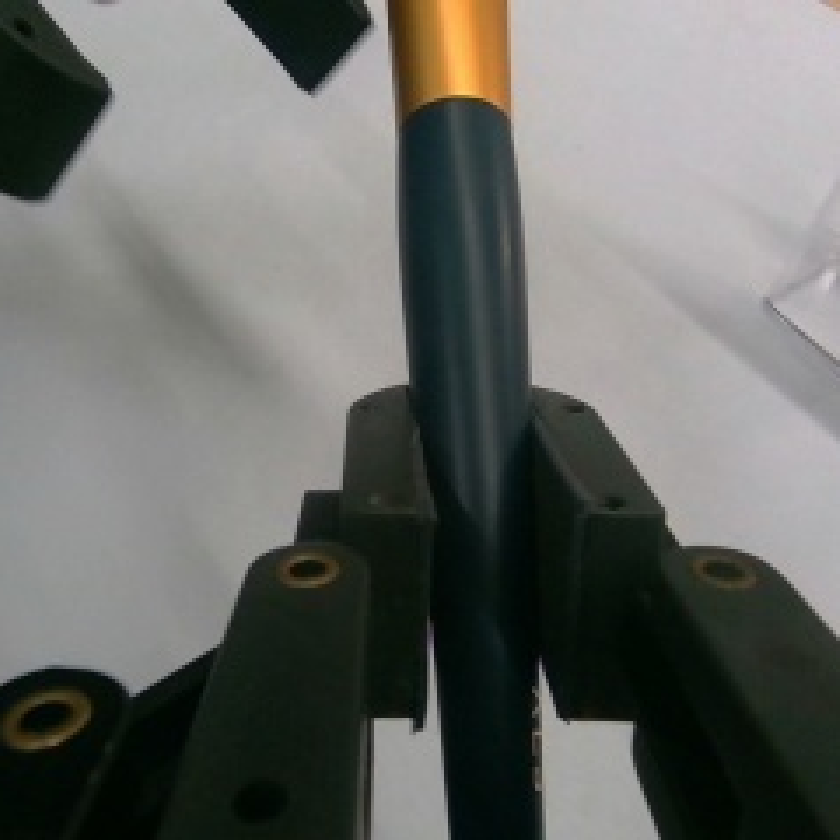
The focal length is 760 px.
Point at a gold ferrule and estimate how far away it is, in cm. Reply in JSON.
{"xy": [435, 61], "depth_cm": 9.2}
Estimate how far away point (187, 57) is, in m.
0.352
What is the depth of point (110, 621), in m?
0.200
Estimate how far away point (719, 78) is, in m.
0.365
